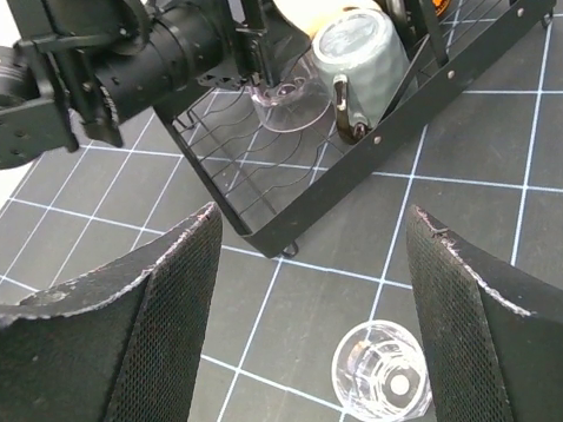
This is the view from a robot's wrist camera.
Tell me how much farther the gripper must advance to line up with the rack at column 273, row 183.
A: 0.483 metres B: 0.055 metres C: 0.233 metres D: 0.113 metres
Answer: C
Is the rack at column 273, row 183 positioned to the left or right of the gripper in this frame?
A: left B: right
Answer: A
